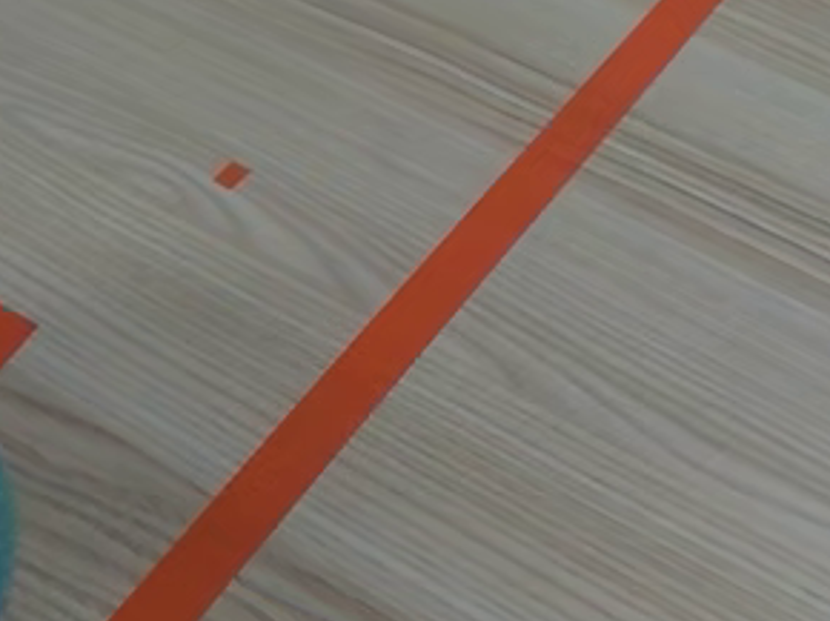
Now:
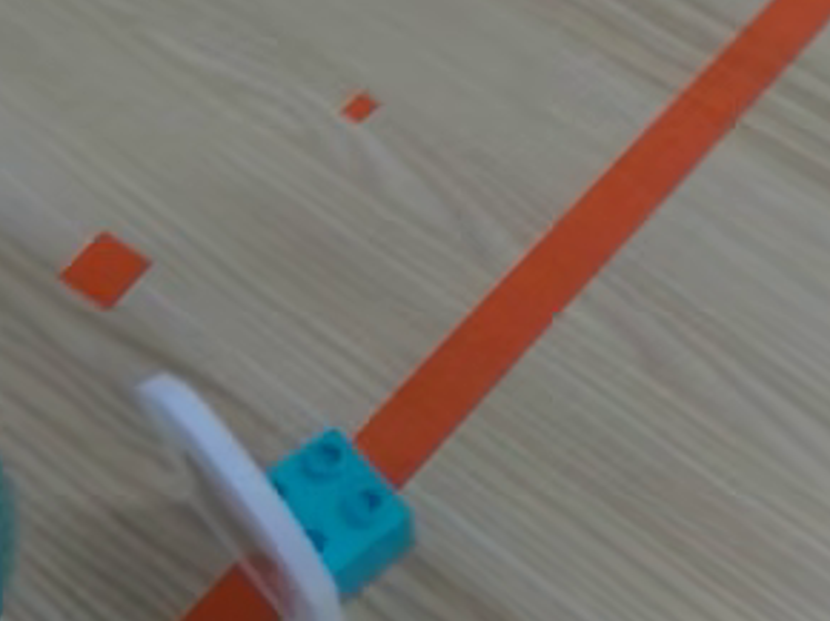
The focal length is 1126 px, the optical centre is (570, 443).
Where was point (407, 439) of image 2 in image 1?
[292, 465]
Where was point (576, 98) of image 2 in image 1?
[431, 156]
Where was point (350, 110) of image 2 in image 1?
[222, 178]
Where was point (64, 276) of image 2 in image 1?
out of view
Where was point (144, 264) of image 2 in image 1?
[30, 327]
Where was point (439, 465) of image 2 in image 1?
[323, 486]
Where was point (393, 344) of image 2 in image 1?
[274, 382]
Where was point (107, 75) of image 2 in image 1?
out of view
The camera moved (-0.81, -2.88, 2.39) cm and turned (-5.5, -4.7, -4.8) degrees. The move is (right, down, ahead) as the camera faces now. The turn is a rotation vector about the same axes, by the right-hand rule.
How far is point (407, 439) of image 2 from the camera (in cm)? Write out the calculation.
Same point in image 1: (292, 465)
Lens distortion: small
With the camera's turn undone = (292, 465) rotated by (5.5, 4.7, 4.8) degrees = (391, 338)
Parallax in y = 338 - 439 = -101 px
Pixels from centre = 338 - 443 = -105 px
Depth = (focal length * move down - pixels from centre * move ahead) / parallax = (1126 * (-2.88) - (-105) * 2.39) / (-101) = (-3242.88 - (-250.95)) / (-101) = -2991.93 / (-101) = 29.6 cm
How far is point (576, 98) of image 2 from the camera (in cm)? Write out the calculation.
Same point in image 1: (431, 156)
Lens distortion: small
With the camera's turn undone = (431, 156) rotated by (5.5, 4.7, 4.8) degrees = (551, 33)
Parallax in y = 33 - 98 = -65 px
Pixels from centre = 33 - 443 = -410 px
Depth = (focal length * move down - pixels from centre * move ahead) / parallax = (1126 * (-2.88) - (-410) * 2.39) / (-65) = (-3242.88 - (-979.9)) / (-65) = -2262.98 / (-65) = 34.8 cm
